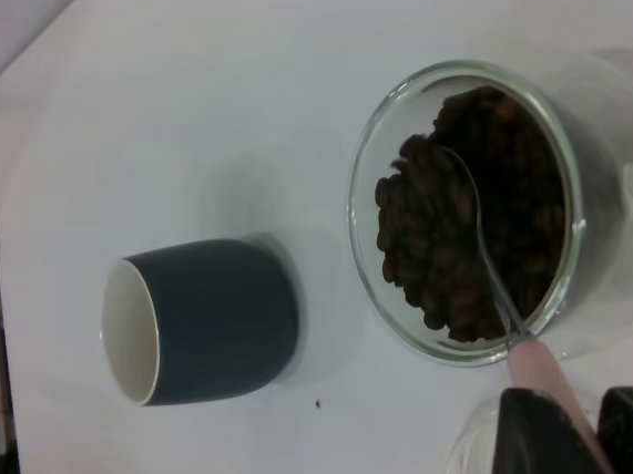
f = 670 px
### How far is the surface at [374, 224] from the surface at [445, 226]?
0.028 m

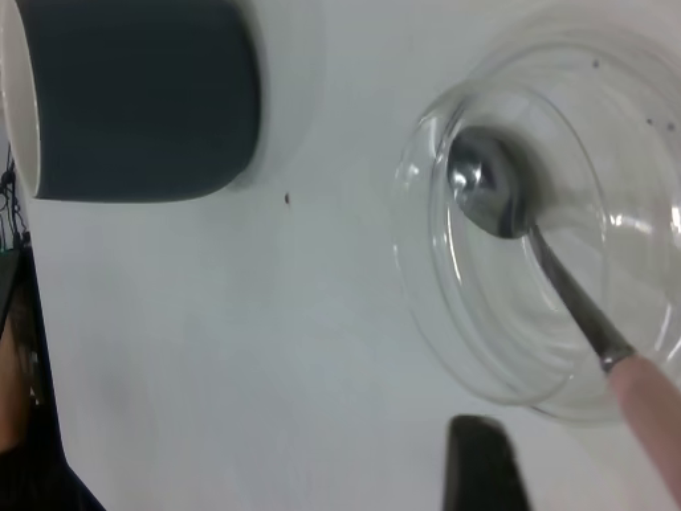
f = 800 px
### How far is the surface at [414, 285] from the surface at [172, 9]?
0.150 m

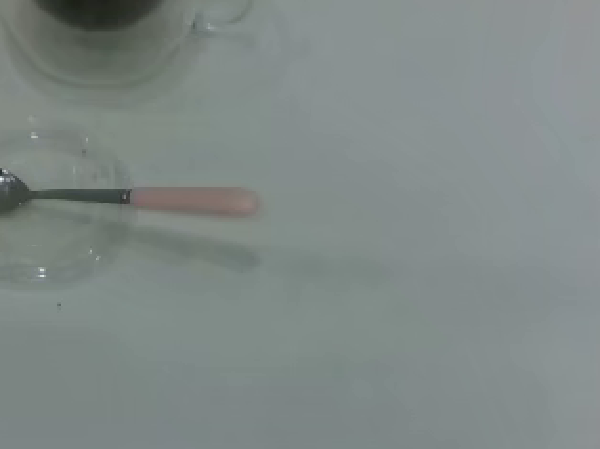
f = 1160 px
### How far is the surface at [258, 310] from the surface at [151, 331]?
0.049 m

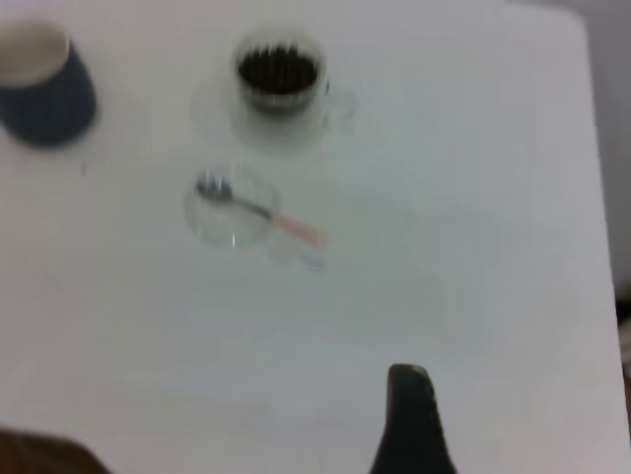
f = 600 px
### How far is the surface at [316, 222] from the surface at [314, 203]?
0.021 m

